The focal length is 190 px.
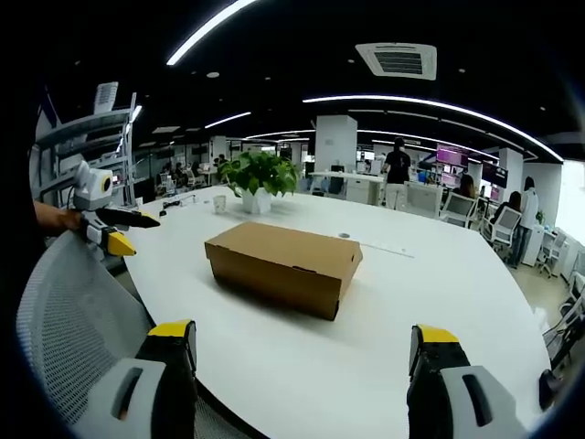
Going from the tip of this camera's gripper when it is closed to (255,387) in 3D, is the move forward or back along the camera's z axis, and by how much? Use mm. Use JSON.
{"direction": "forward", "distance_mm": 59}

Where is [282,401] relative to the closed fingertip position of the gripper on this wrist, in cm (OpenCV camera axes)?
(-3.4, 14.7, 4.3)

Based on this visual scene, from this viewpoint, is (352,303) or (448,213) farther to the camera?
(448,213)

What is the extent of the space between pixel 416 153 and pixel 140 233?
22.728 ft

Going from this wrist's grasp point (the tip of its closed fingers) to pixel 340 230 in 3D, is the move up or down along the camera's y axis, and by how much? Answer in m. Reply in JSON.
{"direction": "up", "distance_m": 0.074}

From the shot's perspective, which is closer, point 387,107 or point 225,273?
point 225,273

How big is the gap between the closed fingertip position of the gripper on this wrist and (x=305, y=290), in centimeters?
18.3

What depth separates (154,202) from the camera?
1255mm

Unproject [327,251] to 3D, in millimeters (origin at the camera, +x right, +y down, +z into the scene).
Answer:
(49, 31, 355)

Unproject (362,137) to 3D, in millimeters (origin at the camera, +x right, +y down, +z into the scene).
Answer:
(1991, -3179, 5511)

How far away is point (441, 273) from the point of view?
432 millimetres

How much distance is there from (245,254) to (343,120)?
5971mm

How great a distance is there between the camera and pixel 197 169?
204.78 inches

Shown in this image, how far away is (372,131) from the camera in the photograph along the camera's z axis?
210.88 inches

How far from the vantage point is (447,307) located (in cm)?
30.7

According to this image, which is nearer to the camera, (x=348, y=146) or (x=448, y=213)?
(x=448, y=213)

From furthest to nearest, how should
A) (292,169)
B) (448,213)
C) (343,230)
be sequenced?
(448,213) > (292,169) > (343,230)

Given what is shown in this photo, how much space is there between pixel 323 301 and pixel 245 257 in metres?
0.16

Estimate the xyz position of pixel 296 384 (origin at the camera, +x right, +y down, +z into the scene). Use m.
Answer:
(-0.006, 0.193, 0.195)

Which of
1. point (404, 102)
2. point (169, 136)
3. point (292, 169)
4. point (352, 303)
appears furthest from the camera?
point (169, 136)

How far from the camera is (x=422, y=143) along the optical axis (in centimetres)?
493.7

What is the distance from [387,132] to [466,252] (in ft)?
20.27

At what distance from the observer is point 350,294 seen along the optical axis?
14.91 inches

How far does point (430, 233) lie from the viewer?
726mm

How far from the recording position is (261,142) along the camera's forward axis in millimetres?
5602

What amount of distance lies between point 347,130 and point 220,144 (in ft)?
13.29

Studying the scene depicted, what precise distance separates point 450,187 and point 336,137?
3.78m
